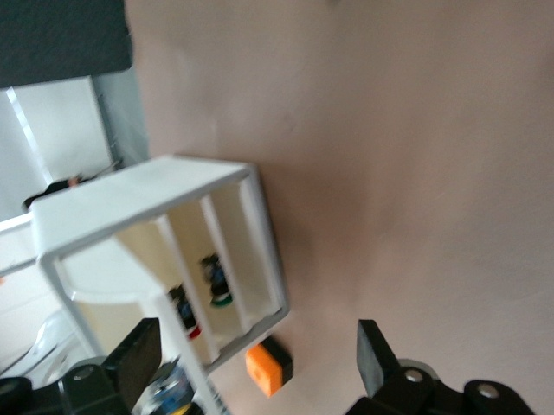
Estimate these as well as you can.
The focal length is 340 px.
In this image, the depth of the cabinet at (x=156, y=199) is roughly 438 mm.
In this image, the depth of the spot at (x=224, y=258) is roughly 503 mm.
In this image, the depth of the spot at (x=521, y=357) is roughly 291 mm.
